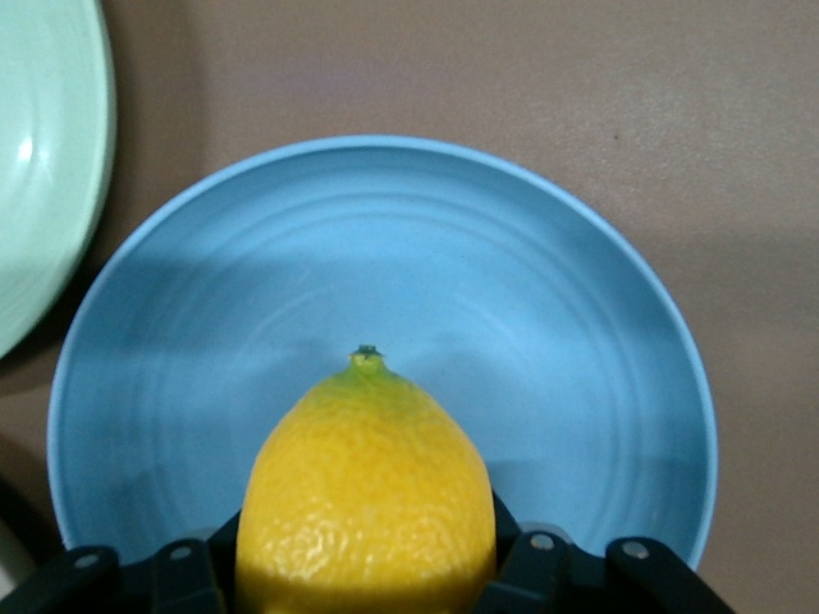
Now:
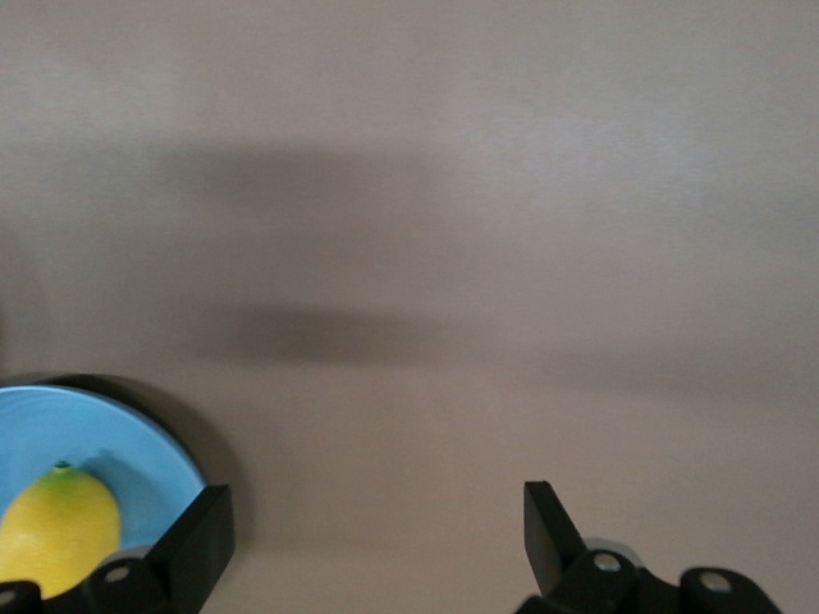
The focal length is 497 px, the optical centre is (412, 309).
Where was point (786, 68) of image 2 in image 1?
out of view
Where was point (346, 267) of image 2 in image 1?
out of view
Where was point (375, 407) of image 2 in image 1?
out of view
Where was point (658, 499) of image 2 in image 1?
out of view
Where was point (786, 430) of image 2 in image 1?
out of view
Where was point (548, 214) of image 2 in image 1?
out of view
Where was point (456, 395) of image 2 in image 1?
out of view
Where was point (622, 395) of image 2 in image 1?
out of view
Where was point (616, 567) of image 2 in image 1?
on the gripper
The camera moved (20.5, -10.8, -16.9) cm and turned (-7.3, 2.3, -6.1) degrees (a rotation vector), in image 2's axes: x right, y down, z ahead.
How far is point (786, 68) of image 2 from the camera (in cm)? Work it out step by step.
In image 1: out of view, so can't triangulate
Depth: about 26.0 cm
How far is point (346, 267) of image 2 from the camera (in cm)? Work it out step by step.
In image 1: out of view, so can't triangulate
Depth: about 29.6 cm
